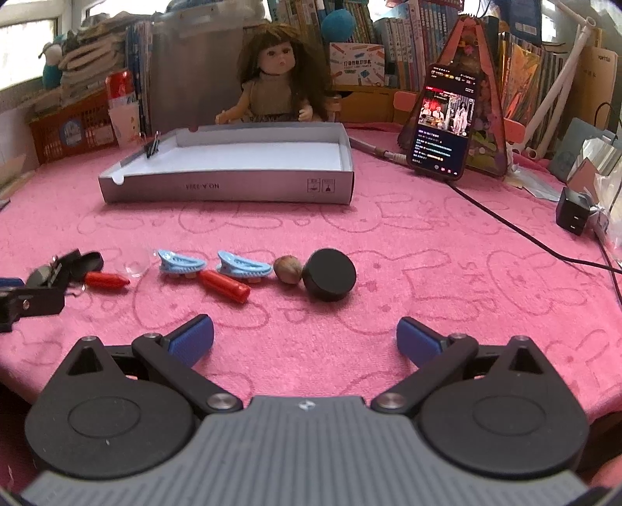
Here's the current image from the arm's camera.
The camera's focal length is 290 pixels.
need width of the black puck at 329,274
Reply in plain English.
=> My estimate is 1.3 inches.
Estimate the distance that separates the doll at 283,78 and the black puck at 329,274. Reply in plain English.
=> Around 17.6 inches.
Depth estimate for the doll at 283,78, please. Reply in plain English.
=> The doll at 283,78 sits about 18.6 inches away.
